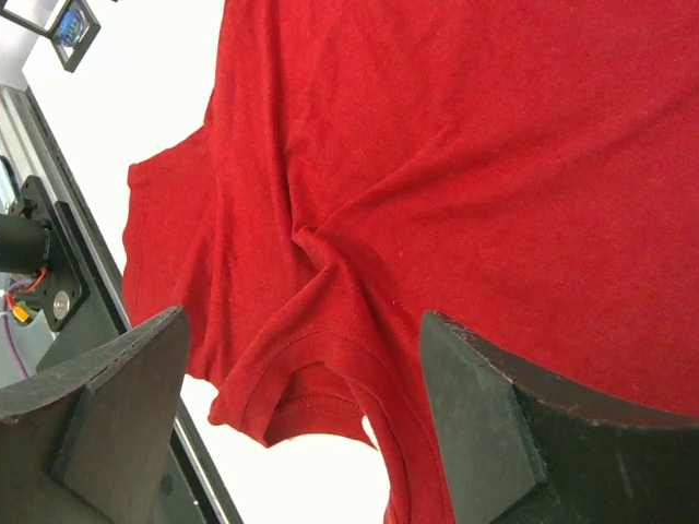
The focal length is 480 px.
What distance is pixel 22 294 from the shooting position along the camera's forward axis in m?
0.51

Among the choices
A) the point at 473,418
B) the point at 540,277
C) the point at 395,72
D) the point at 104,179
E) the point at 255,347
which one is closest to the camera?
the point at 473,418

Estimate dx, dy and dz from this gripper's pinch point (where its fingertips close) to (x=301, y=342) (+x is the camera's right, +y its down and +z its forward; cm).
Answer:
(-1.6, 3.3, 15.5)

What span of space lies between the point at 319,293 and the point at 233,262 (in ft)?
0.37

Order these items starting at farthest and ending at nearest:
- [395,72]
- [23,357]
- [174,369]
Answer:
[23,357] → [395,72] → [174,369]

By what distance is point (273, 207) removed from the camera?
35.4cm

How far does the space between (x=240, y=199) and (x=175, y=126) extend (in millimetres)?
124

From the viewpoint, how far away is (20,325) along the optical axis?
52.8 centimetres

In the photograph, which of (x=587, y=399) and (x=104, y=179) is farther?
(x=104, y=179)

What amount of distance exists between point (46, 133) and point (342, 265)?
49.5cm

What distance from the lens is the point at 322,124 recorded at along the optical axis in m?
0.35

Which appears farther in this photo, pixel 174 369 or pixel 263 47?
pixel 263 47

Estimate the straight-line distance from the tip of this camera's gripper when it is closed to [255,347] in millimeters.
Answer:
164

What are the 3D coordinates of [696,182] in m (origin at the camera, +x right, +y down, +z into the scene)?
(0.166, -0.038, 0.239)

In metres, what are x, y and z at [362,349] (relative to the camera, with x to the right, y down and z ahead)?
(0.007, 0.052, 0.282)

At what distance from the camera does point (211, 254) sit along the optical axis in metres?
0.38

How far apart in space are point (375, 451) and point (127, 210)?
0.33m

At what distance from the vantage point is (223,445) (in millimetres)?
362

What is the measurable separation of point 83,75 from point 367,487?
537 mm

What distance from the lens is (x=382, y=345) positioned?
0.952ft

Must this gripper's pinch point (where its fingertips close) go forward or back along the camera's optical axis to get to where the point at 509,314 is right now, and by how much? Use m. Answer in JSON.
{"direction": "forward", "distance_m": 0.123}

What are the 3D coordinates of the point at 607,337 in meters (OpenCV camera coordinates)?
(0.130, 0.038, 0.248)

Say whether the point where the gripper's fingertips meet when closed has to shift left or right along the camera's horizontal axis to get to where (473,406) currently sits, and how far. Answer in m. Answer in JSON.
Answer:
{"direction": "right", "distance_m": 0.041}

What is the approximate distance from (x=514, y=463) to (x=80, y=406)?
74 mm

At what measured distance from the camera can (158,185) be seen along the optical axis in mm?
429

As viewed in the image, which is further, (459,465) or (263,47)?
(263,47)

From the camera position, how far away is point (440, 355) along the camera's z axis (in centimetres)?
12.7
